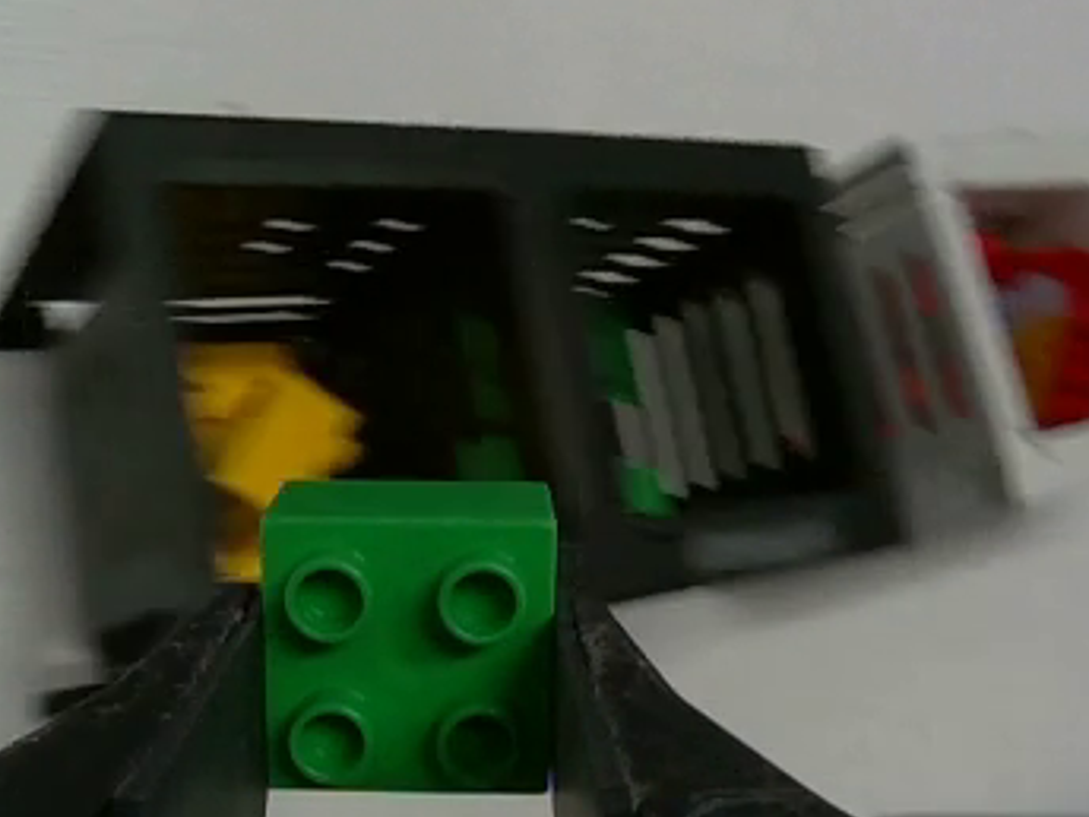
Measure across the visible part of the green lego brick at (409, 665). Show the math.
Actual size ~ 3.4 cm
Edges: (409, 482), (409, 790)
Size in the image = 790 - 482 = 308 px
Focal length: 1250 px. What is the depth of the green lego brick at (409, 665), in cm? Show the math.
Depth = focal length * actual size / size in the image = 1250 * 3.4 / 308 = 13.8 cm
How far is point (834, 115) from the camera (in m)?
0.534
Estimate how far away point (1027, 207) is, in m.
0.386
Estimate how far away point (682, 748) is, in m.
0.094
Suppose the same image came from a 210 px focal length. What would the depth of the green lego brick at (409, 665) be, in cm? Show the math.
Depth = focal length * actual size / size in the image = 210 * 3.4 / 308 = 2.3 cm
